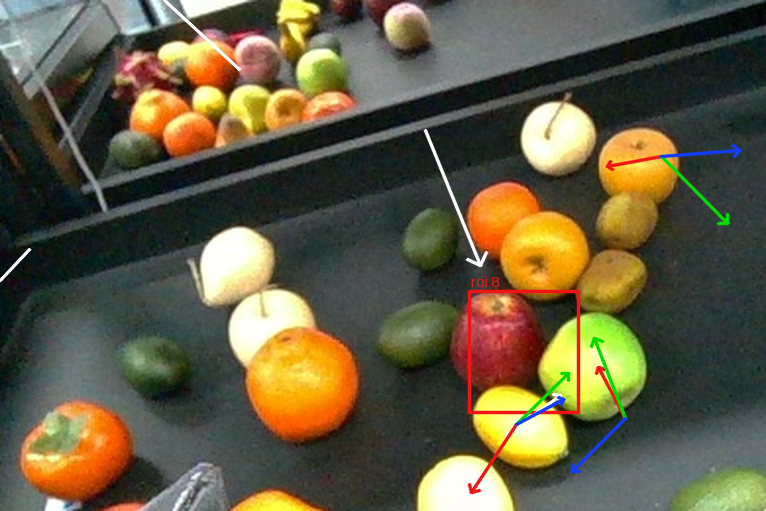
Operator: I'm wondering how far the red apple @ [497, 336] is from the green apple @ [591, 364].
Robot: About 87 mm.
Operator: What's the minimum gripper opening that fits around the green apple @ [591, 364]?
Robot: About 85 mm.
